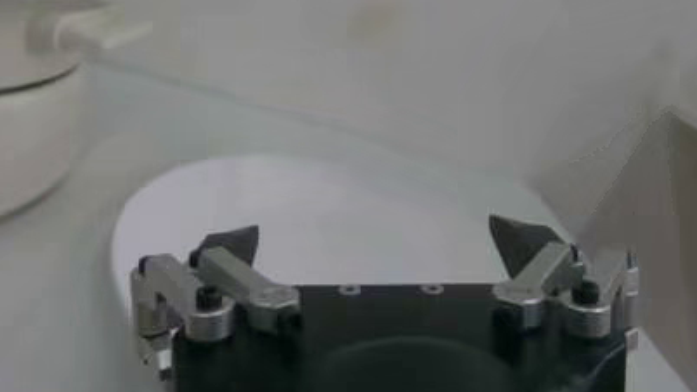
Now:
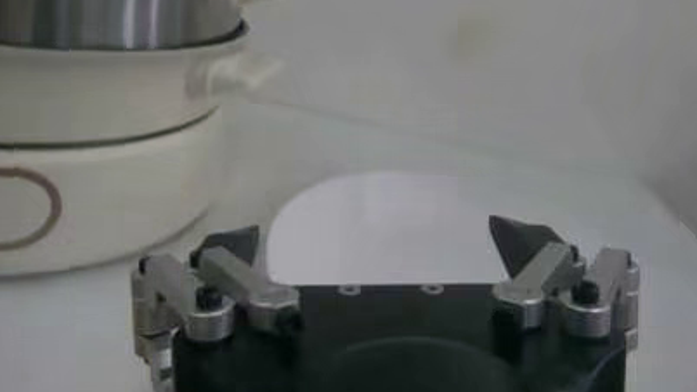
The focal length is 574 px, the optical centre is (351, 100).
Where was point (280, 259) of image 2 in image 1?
[134, 243]
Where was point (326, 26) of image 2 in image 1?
[220, 1]
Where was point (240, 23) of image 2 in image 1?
out of view
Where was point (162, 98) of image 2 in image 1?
[0, 50]
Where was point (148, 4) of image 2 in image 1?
out of view
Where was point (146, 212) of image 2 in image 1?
out of view
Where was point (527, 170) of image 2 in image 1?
[417, 164]
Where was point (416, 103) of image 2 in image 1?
[310, 89]
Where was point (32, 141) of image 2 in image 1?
out of view
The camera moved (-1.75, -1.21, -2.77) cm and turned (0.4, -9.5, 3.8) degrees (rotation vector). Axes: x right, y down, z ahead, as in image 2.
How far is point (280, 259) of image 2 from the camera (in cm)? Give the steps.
In image 1: (134, 243)
Lens distortion: small
Corrected for the turn = (134, 243) rotated by (-0.4, 9.5, -3.8) degrees = (246, 251)
Disparity in x = 246 - 280 = -34 px
Pixels from centre = 246 - 351 = -105 px
Depth = (focal length * move right - pixels from centre * move ahead) / disparity = (574 * (-1.75) - (-105) * (-2.77)) / (-34) = (-1004.5 - 290.85) / (-34) = -1295.35 / (-34) = 38.1 cm
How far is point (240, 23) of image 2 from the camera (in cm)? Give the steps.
In image 1: out of view, so can't triangulate
Estimated depth: about 43.7 cm
